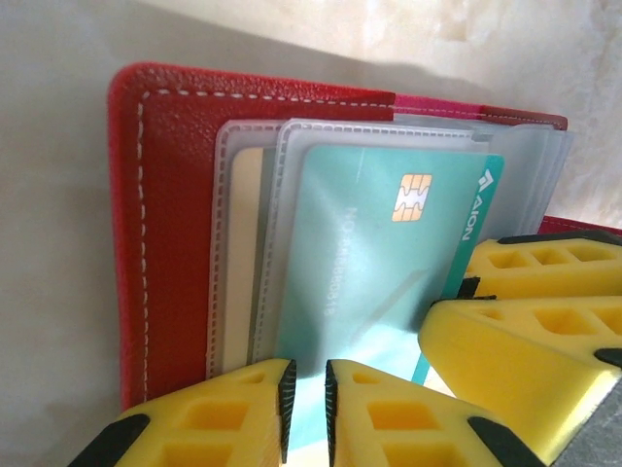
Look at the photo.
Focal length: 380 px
Along the camera's viewing axis, point (94,177) is six centimetres out.
Along the camera's viewing axis, the open card holder at (165,195) is six centimetres out.
Along the camera's viewing axis, point (170,386) is seven centimetres out.
